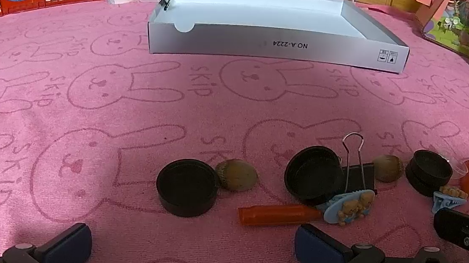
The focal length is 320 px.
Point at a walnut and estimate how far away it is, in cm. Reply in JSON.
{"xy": [237, 174], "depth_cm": 17.3}
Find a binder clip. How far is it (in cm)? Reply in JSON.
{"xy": [357, 167], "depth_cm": 17.3}
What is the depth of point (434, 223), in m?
0.153
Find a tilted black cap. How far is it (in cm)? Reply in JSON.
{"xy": [313, 174], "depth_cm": 17.2}
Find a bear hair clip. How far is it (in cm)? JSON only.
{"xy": [350, 207], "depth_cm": 15.5}
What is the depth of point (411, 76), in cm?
31.7
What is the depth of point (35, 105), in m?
0.250
